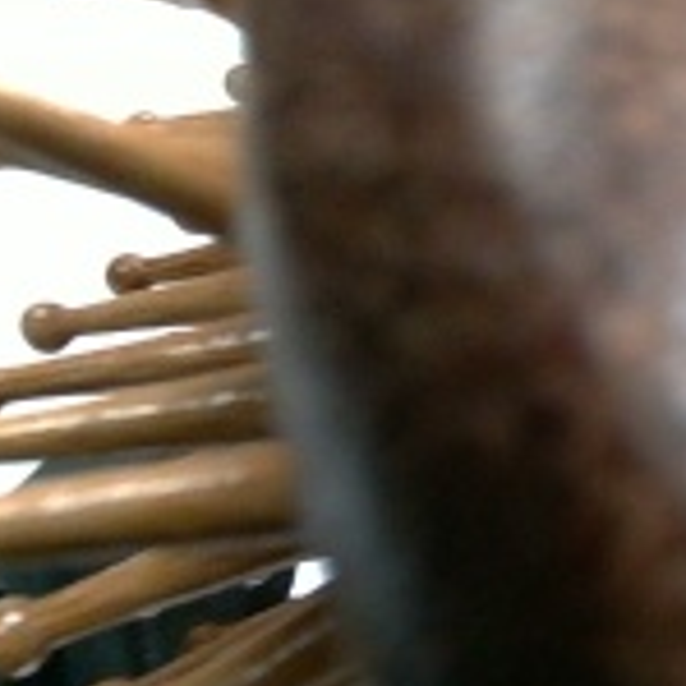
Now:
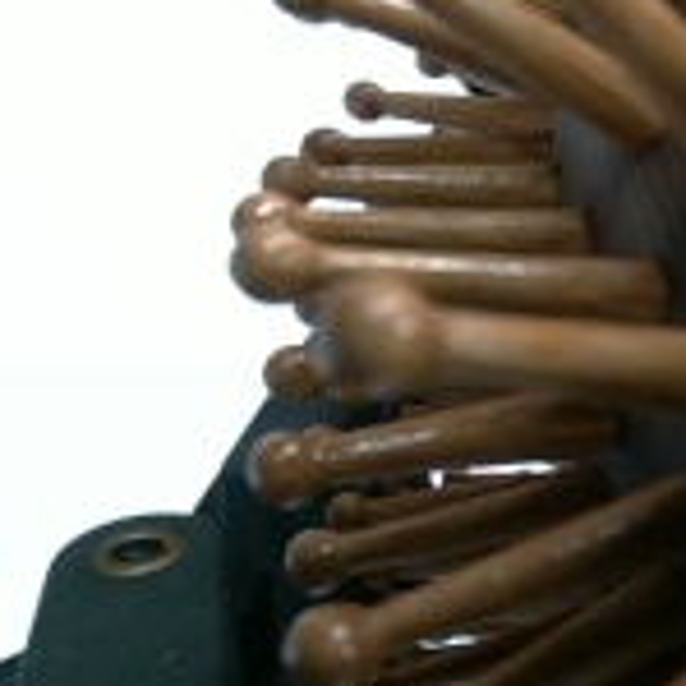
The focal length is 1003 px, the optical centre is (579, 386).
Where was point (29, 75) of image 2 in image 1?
[60, 211]
